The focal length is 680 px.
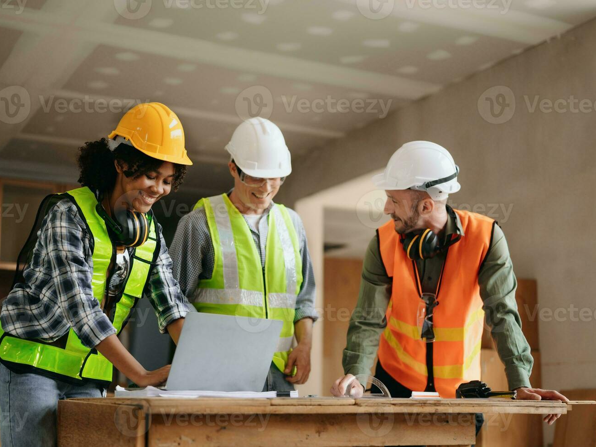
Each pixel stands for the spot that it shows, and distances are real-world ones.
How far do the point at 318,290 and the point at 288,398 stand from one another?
6094mm

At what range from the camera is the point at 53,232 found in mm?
1851

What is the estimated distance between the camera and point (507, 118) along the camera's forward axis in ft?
15.9

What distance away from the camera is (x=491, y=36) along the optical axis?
4.51 m

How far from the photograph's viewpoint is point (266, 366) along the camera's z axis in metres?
1.81

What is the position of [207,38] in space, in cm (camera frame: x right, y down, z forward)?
(-60, -122, 452)

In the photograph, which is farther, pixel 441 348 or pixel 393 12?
pixel 393 12

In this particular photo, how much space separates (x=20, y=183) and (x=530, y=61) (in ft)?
16.5

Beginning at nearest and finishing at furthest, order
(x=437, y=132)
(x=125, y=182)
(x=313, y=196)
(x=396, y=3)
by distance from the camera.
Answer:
(x=125, y=182) < (x=396, y=3) < (x=437, y=132) < (x=313, y=196)

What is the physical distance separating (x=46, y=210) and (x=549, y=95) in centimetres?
360

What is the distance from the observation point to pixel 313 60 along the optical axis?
4866 millimetres

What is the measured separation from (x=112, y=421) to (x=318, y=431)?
46cm

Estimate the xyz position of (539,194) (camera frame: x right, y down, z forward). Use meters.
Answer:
(1.60, -0.19, 4.56)

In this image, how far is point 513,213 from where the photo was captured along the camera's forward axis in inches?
187

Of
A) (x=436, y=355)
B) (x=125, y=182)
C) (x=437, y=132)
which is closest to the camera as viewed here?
(x=125, y=182)

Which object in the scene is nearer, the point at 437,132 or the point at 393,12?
the point at 393,12

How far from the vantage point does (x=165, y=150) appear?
2120mm

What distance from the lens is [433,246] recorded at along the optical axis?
2488 millimetres

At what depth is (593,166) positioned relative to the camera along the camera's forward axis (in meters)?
4.18

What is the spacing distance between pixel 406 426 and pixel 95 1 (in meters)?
3.29

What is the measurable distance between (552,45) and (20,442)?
13.4 feet

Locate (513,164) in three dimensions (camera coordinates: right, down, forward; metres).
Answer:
(1.49, -0.41, 4.77)

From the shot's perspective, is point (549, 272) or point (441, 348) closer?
point (441, 348)
